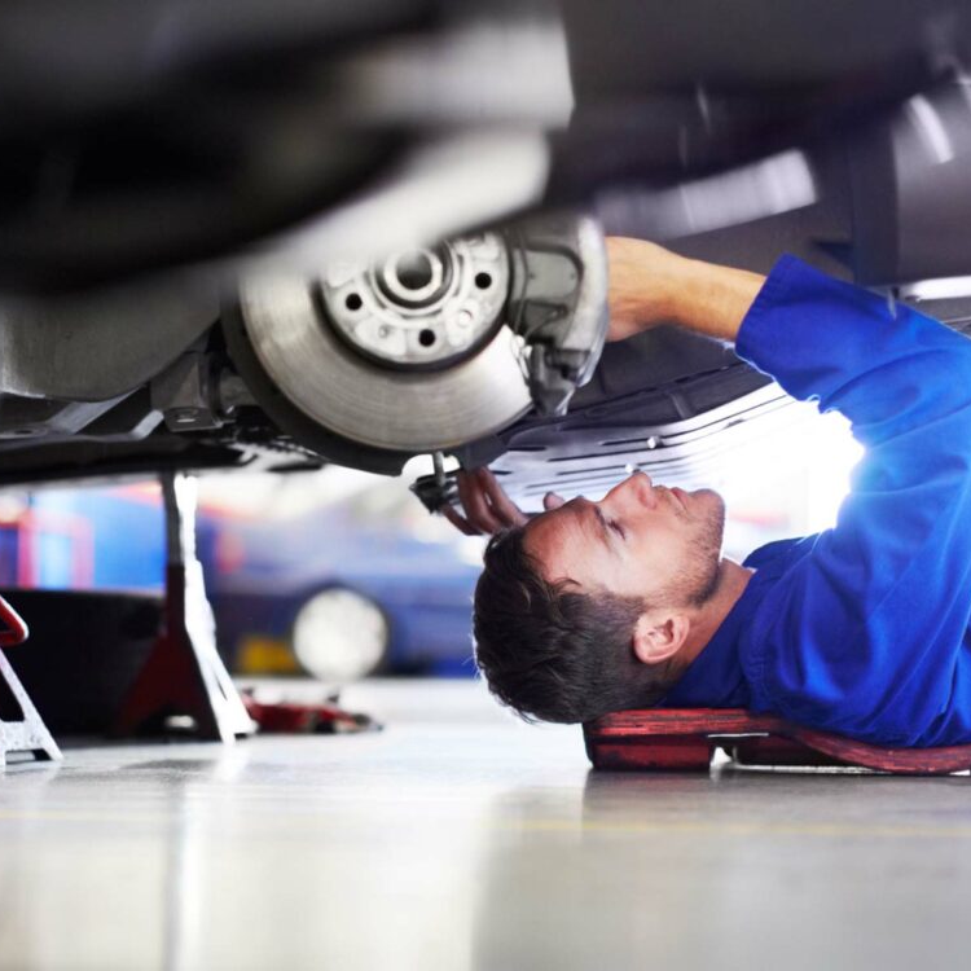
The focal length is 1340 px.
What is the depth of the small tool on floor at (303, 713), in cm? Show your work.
Edges: (248, 713), (379, 722)
Physical span ~ 25.4 cm
Span in pixels = sqrt((379 - 248)**2 + (722 - 713)**2) = 131 px
Depth = focal length * physical span / span in pixels = 1340 * 25.4 / 131 = 259.8 cm
